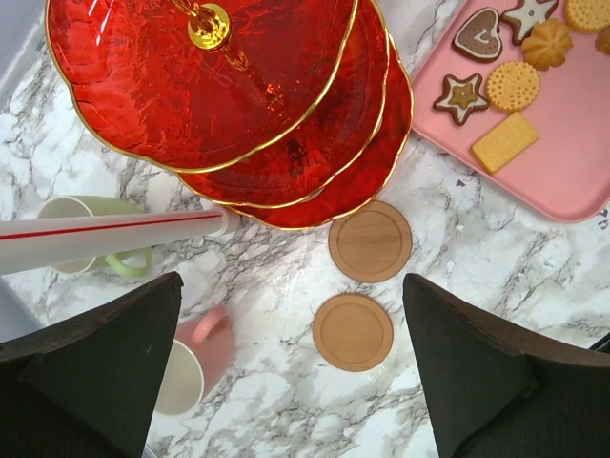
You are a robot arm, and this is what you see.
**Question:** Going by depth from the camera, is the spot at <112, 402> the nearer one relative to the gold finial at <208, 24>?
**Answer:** Yep.

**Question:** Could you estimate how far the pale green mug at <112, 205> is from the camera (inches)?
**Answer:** 16.3

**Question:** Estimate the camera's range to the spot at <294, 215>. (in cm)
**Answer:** 39.8

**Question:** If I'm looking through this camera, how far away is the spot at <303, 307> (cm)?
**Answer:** 43.6

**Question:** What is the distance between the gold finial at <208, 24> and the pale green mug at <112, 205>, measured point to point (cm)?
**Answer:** 28.7

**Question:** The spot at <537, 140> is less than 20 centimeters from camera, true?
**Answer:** Nope.

